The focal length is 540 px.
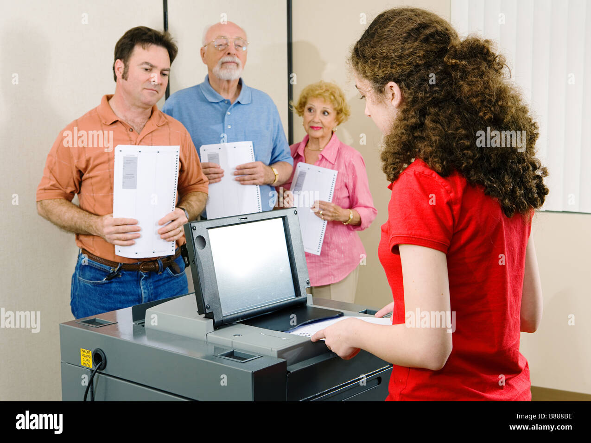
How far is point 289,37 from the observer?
3703 mm

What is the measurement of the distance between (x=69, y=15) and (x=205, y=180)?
933 millimetres

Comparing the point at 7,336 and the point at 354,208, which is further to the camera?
the point at 354,208

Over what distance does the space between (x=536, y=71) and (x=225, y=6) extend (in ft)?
5.97

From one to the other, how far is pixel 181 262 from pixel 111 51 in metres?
1.07

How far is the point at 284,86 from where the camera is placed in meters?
3.68

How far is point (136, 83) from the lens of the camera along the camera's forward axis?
7.11 feet

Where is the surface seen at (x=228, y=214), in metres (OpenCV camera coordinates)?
(-0.32, -0.03, 2.56)

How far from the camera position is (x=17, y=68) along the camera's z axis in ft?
7.20

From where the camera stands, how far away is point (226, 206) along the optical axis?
2.58 metres

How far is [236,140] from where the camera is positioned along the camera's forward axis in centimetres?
267

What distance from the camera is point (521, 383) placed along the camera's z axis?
3.38ft

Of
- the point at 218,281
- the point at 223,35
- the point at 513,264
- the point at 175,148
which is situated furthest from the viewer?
the point at 223,35

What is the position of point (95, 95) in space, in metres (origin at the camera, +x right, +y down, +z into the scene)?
(-0.92, -0.58, 2.51)

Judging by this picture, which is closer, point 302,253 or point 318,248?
point 302,253

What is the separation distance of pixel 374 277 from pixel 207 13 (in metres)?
1.93

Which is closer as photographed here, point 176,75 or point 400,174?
point 400,174

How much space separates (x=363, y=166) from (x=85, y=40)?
151 cm

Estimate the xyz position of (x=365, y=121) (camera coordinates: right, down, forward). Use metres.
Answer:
(0.46, -0.66, 3.56)

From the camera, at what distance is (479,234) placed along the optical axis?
0.91 m

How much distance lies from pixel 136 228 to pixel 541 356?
2423 millimetres

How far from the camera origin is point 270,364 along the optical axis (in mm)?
1019

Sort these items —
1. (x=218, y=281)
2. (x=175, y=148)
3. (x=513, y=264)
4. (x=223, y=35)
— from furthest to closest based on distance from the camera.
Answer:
(x=223, y=35), (x=175, y=148), (x=218, y=281), (x=513, y=264)
